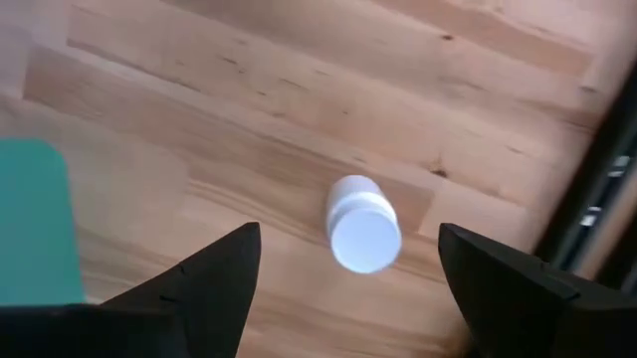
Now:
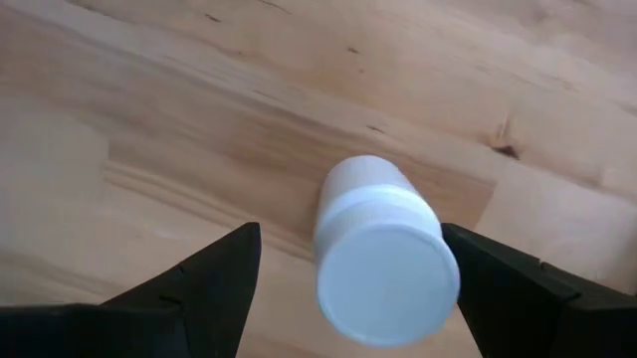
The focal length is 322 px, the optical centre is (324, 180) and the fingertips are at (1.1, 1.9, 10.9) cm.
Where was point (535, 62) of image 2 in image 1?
[454, 120]
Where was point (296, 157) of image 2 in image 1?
[310, 176]
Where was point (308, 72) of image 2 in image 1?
[318, 125]
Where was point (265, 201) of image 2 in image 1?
[291, 204]
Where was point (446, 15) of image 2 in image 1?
[401, 93]
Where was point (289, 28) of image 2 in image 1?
[307, 100]
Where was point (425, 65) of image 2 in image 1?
[389, 121]
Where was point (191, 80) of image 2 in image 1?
[246, 129]
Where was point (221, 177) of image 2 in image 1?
[262, 189]
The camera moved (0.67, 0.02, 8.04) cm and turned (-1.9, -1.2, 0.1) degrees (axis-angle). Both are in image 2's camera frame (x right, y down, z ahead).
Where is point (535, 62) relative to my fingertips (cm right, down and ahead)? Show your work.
Match in image 1: (454, 120)
Lens distortion: small
Without the rotation = (454, 120) rotated by (1.9, 1.2, -0.1) degrees = (463, 108)
Parallax in x = 463 - 535 = -72 px
Pixels from centre = 463 - 324 = 139 px
Depth = (focal length · move right - pixels from centre · move ahead) / parallax = (322 · 0.67 - 139 · 8.04) / (-72) = (215.74 - 1117.56) / (-72) = -901.82 / (-72) = 12.5 cm
Right of the camera ≈ 8.3 cm
Down from the camera ≈ -4.7 cm
Offset = (right, down, depth) - fingertips = (8.3, -4.7, 12.5) - (1.1, 1.9, 10.9) = (7.2, -6.6, 1.6) cm
Is that point where the fingertips would close? no
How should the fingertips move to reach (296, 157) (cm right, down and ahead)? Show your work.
Match in image 1: (310, 176)
Lens distortion: small
Without the rotation = (310, 176) rotated by (1.9, 1.2, -0.1) degrees = (317, 165)
Parallax in x = 317 - 296 = 21 px
Pixels from centre = 317 - 324 = -7 px
Depth = (focal length · move right - pixels from centre · move ahead) / parallax = (322 · 0.67 - (-7) · 8.04) / 21 = (215.74 - (-56.28)) / 21 = 272.02 / 21 = 13.0 cm
Right of the camera = (x - centre x) · depth / focal length = (296 - 324) · 13.0 / 322 = -1.1 cm
Down from the camera = (y - centre y) · depth / focal length = (157 - 180) · 13.0 / 322 = -0.9 cm
Offset = (right, down, depth) - fingertips = (-1.1, -0.9, 13.0) - (1.1, 1.9, 10.9) = (-2.2, -2.8, 2.1) cm
Is that point where the fingertips would close? no
